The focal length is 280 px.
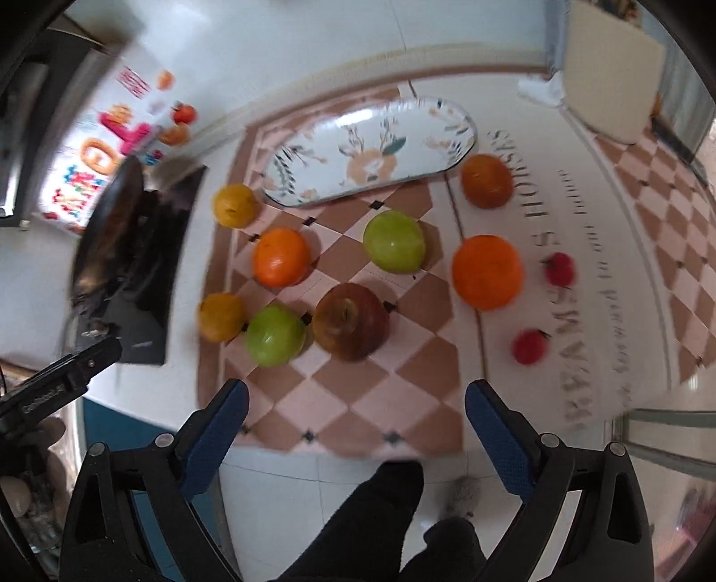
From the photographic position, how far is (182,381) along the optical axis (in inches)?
12.83

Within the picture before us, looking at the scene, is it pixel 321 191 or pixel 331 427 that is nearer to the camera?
pixel 331 427

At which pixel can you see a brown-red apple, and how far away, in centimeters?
(350, 322), 21.5 centimeters

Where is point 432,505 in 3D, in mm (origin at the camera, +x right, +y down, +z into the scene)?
(294, 763, 813)

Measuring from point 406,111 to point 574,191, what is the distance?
0.24 meters

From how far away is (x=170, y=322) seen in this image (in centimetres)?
36.8

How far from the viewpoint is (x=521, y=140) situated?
0.26m

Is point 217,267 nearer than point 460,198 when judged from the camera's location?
No

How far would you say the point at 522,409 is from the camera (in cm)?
19.3

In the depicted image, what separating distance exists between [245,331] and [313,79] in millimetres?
453

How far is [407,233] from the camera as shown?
22.7cm

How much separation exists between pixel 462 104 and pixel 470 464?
105.6 cm

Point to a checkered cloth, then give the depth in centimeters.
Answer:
[402,393], 23.2 centimeters

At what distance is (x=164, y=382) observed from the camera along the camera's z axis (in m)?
0.34

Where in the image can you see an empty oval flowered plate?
[371,151]

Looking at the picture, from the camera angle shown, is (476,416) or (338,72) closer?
(476,416)

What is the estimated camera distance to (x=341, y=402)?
0.25 m

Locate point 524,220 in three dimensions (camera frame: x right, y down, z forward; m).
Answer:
(0.174, -0.087, 0.236)

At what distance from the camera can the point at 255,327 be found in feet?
0.82

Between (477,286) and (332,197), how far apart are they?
18.7 centimetres

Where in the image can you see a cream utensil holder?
[612,76]
